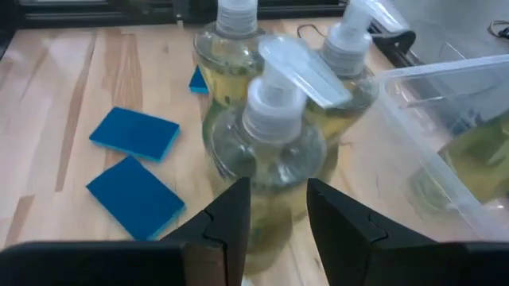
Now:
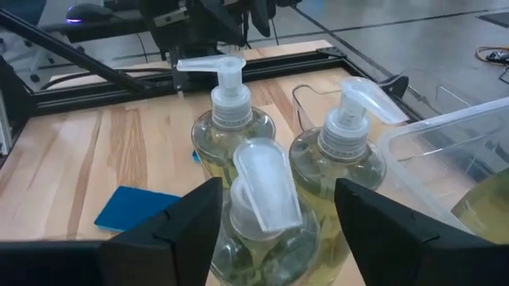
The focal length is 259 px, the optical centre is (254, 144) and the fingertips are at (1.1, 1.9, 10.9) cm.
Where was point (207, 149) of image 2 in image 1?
[210, 57]
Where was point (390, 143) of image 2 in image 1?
[388, 82]
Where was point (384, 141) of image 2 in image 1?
[382, 77]
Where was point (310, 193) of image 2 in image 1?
[311, 111]
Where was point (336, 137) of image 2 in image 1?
[336, 50]
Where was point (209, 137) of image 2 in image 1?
[213, 45]
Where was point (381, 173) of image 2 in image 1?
[372, 96]
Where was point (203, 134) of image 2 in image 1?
[208, 42]
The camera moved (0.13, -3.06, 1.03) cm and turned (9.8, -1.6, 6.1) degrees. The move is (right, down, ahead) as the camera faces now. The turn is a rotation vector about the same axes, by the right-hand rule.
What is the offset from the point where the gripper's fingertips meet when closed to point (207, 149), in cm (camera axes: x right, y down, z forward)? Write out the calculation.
Same point in image 1: (210, 57)
Lens distortion: small
With the camera's turn undone = (210, 57) rotated by (-9.8, 1.6, -6.1) degrees = (213, 109)
Disparity in y = 109 − 149 = -40 px
Pixels from centre = 109 − 144 = -35 px
Depth = (focal length × move down − pixels from centre × move ahead) ÷ disparity = (259 × (-3.06) − (-35) × 1.03) ÷ (-40) = (-792.54 − (-36.05)) ÷ (-40) = -756.49 ÷ (-40) = 18.9 cm
Right of the camera = (x − centre x) × depth ÷ focal length = (207 − 254) × 18.9 ÷ 259 = -3.4 cm
Down from the camera = (y − centre y) × depth ÷ focal length = (149 − 144) × 18.9 ÷ 259 = 0.4 cm
Offset = (right, down, depth) − fingertips = (-3.4, 0.4, 18.9) − (1.1, 1.9, 10.9) = (-4.5, -1.5, 8.0) cm
Between the fingers? no
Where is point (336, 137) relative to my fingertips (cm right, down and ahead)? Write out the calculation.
Same point in image 1: (336, 50)
Lens distortion: small
With the camera's turn undone = (336, 50) rotated by (-9.8, 1.6, -6.1) degrees = (332, 89)
Disparity in y = 89 − 137 = -48 px
Pixels from centre = 89 − 144 = -55 px
Depth = (focal length × move down − pixels from centre × move ahead) ÷ disparity = (259 × (-3.06) − (-55) × 1.03) ÷ (-48) = (-792.54 − (-56.65)) ÷ (-48) = -735.89 ÷ (-48) = 15.3 cm
Right of the camera = (x − centre x) × depth ÷ focal length = (336 − 254) × 15.3 ÷ 259 = 4.8 cm
Down from the camera = (y − centre y) × depth ÷ focal length = (137 − 144) × 15.3 ÷ 259 = -0.4 cm
Offset = (right, down, depth) − fingertips = (4.8, -0.4, 15.3) − (1.1, 1.9, 10.9) = (3.7, -2.3, 4.4) cm
Between the fingers? no
